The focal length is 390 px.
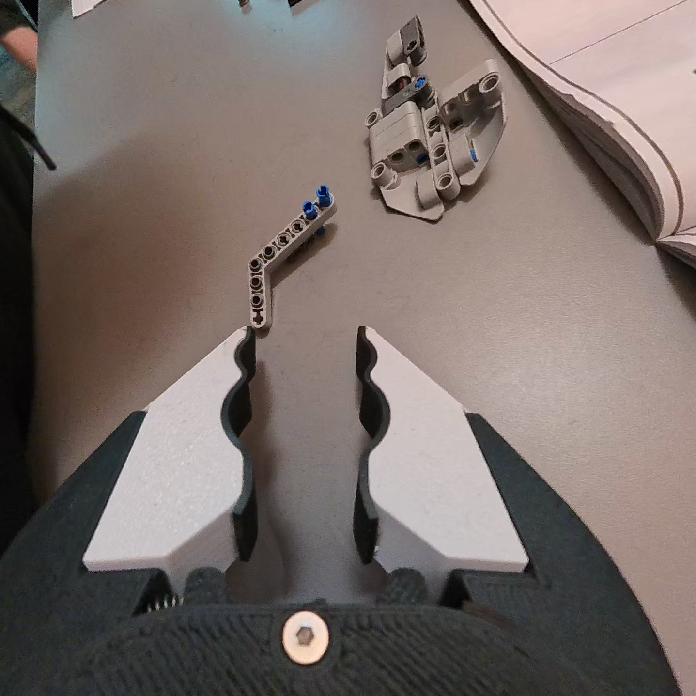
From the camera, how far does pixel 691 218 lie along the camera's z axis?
0.462 ft

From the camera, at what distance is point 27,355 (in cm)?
20.1

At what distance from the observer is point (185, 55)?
0.270 meters

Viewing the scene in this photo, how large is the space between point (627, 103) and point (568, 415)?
11.0 cm

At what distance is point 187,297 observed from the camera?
0.629 feet

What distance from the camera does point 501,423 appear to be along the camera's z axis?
0.137 m

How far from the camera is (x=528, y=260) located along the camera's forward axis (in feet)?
0.512

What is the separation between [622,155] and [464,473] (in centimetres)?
13.3

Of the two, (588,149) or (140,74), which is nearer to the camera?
(588,149)

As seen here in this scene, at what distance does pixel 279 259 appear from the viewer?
0.173 meters

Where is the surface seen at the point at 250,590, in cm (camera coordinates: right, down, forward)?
(-3.6, 8.8, 13.5)

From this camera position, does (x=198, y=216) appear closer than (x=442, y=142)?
No

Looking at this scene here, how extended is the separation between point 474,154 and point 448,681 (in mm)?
169

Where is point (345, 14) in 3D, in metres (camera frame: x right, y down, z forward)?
(-0.004, -0.193, 0.238)

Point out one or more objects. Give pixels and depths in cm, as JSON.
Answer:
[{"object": "open instruction booklet", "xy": [645, 67], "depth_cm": 16.0}, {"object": "bent grey beam", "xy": [284, 253], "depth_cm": 17.2}, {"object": "grey table", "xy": [152, 112], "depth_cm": 25.7}, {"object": "grey lego assembly", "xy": [430, 131], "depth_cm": 17.7}]

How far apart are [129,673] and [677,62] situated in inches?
8.96

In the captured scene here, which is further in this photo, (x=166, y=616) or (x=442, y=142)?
(x=442, y=142)

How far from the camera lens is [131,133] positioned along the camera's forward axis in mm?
255
